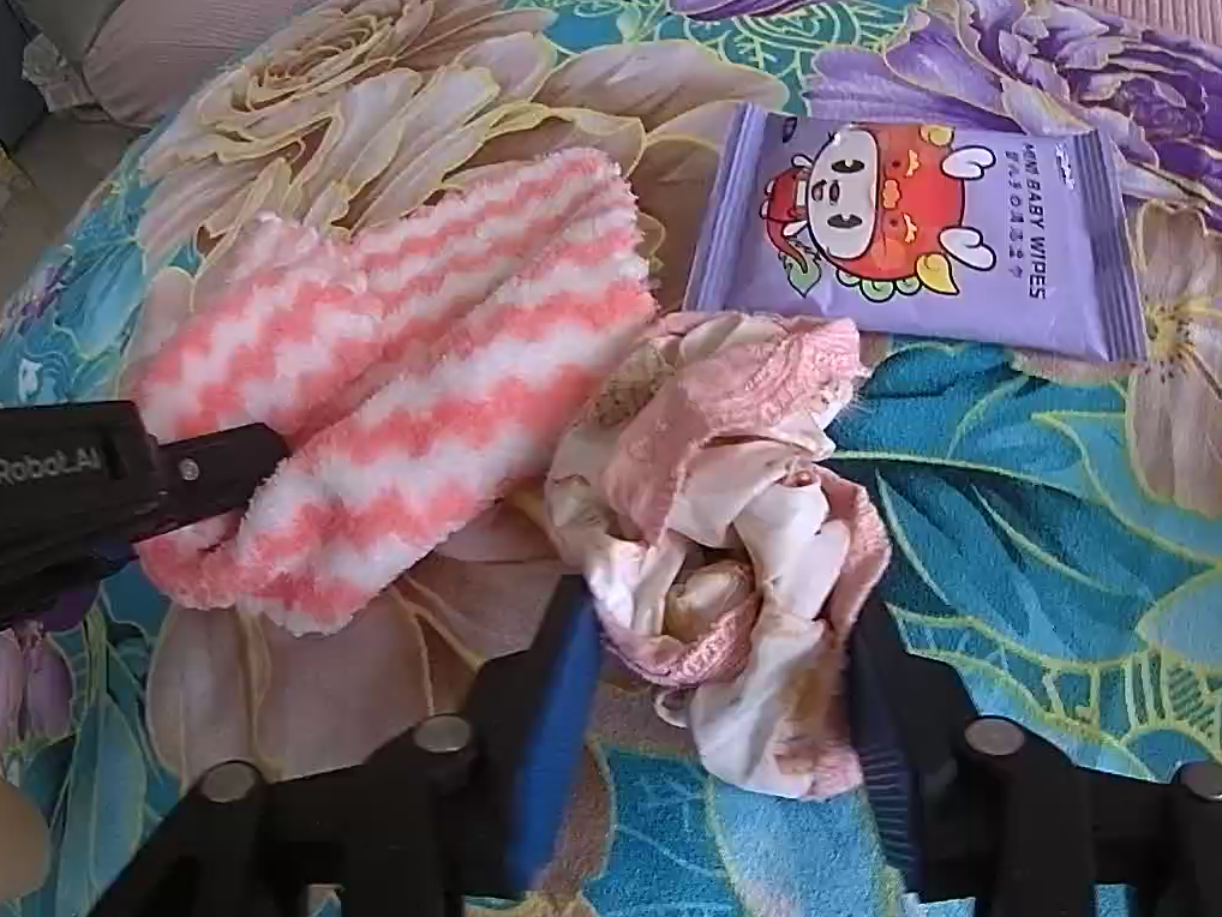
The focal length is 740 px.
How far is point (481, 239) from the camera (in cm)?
19.5
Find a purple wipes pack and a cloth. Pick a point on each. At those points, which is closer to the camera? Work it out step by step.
Purple wipes pack: at (892, 228), depth ≈ 15.7 cm
Cloth: at (732, 559), depth ≈ 11.8 cm
Compare the depths: 11.8 < 15.7
Closer: cloth
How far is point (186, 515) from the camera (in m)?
0.126
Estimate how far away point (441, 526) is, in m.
0.144
